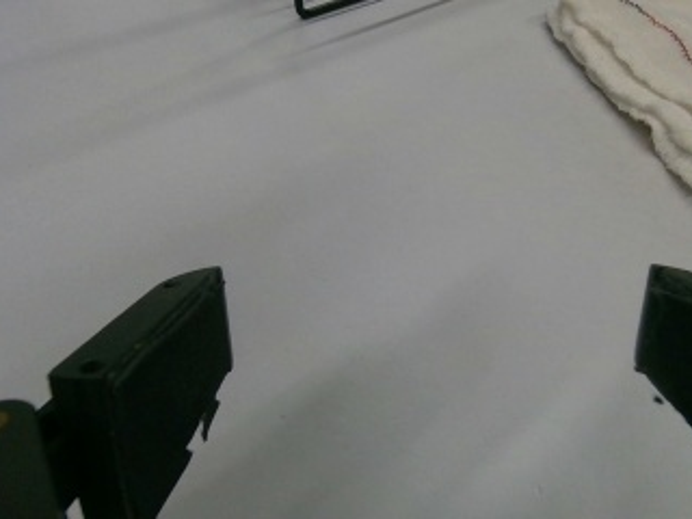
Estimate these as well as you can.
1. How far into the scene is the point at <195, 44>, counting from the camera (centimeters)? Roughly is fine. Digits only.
23
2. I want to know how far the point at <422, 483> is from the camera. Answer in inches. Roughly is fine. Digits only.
5
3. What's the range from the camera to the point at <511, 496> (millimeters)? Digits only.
121
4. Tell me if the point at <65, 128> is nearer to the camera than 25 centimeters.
Yes.
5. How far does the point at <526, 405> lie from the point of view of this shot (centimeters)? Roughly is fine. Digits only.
14
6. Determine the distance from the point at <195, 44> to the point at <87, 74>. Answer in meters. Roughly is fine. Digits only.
0.05
